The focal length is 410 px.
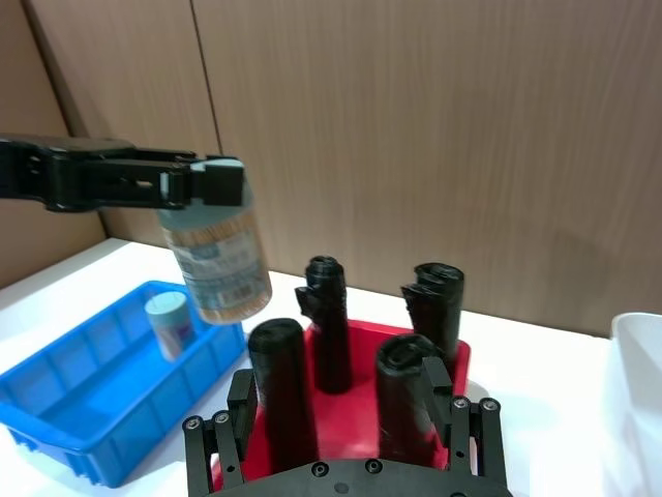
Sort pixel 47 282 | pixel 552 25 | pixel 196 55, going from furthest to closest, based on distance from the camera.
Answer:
pixel 47 282 > pixel 196 55 > pixel 552 25

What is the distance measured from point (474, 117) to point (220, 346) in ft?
1.33

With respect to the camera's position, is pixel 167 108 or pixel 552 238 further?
pixel 167 108

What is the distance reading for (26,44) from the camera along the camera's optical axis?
2.396 feet

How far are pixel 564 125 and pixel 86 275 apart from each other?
0.82m

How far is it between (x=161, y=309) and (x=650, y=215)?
1.846 ft

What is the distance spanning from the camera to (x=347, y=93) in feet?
1.74

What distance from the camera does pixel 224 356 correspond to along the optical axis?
1.659 ft

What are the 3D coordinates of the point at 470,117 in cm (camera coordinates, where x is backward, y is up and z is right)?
(-47.4, 15.3, 16.4)

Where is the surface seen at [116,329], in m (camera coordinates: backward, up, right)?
(-0.541, -0.108, -0.284)

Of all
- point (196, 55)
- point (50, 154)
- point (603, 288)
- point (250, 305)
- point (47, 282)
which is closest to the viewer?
point (50, 154)

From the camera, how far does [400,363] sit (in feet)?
0.91

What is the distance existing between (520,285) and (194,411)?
434 millimetres

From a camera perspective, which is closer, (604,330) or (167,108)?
(604,330)

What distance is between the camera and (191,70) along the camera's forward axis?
2.055 feet

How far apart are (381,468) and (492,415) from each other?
47 mm

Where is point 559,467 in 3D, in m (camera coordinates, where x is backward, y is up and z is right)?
(-0.370, -0.200, 0.211)

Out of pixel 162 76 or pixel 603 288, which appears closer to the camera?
pixel 603 288

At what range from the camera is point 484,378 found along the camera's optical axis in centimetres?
47.4

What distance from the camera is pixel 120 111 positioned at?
735mm

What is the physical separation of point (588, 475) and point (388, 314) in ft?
0.99

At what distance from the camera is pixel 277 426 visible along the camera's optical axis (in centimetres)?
33.5

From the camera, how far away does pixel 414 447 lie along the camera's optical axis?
30.3 cm
